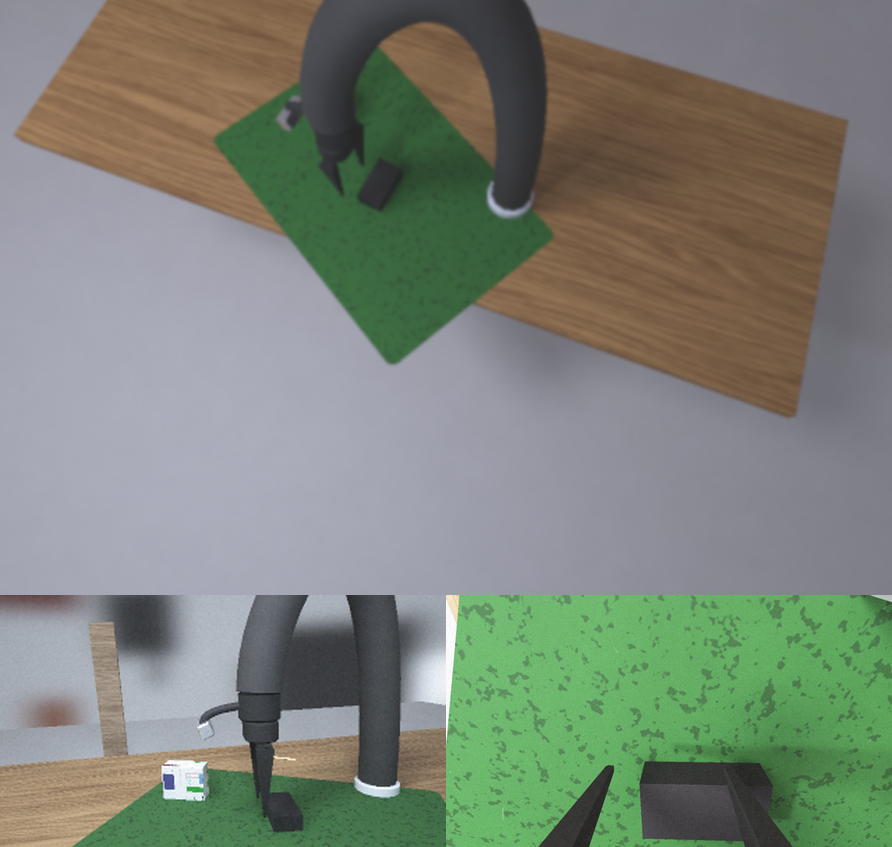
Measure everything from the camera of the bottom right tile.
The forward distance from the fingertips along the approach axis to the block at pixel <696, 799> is 8 millimetres.
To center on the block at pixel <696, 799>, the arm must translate right.
